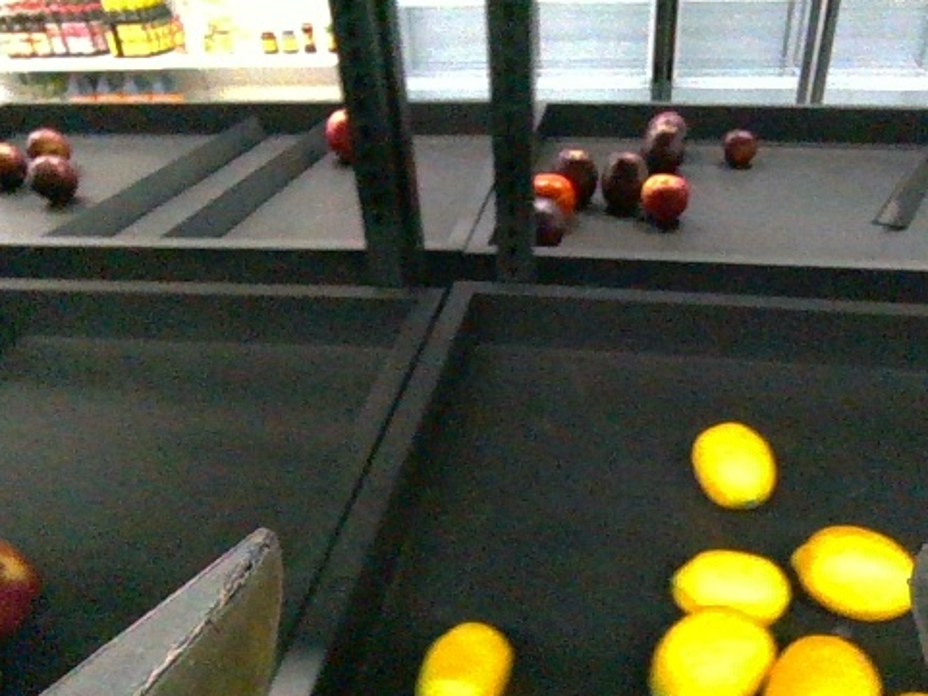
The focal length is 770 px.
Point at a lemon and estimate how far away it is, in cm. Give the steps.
Position in the image: (467, 675)
Opposite edges: (423, 662), (505, 693)
Size in the image = √((505 - 423)² + (693 - 662)²) = 88 px
Physical size ≈ 6.0 cm
Distance from the camera = focal length × physical size / size in the image = 770 × 6.0 / 88 = 52.5 cm
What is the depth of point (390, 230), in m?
0.890
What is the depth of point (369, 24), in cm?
76.2
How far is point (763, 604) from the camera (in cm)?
56.4
